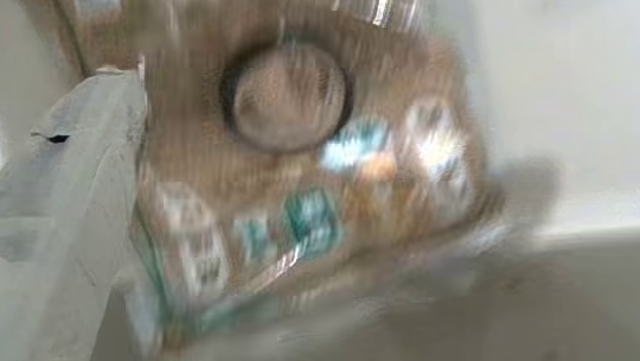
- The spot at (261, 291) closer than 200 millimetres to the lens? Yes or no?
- No
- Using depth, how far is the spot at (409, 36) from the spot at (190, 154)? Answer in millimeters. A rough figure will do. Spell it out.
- One hundred twenty-seven millimetres
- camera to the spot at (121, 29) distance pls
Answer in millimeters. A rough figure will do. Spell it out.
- Three hundred seventy-seven millimetres
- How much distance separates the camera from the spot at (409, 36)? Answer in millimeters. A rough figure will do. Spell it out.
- Three hundred eighty millimetres
